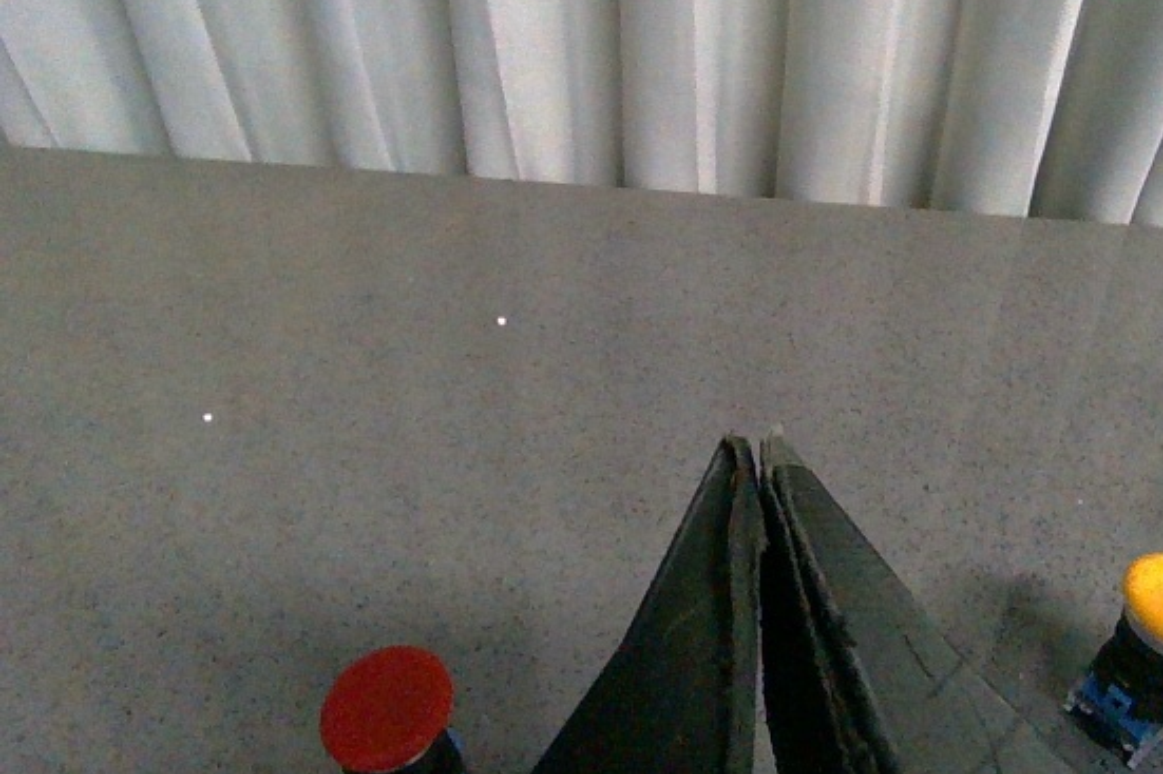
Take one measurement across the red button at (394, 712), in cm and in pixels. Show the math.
Actual size: about 3.5 cm
Edge pixels: (321, 712), (450, 712)
Size in pixels = 450 - 321 = 129 px
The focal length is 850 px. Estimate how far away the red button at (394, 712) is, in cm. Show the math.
Depth = focal length * actual size / size in pixels = 850 * 3.5 / 129 = 23.1 cm
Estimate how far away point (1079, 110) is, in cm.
65.4
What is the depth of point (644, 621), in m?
0.069
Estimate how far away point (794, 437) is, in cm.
45.7
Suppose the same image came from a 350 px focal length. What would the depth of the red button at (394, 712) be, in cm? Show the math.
Depth = focal length * actual size / size in pixels = 350 * 3.5 / 129 = 9.5 cm
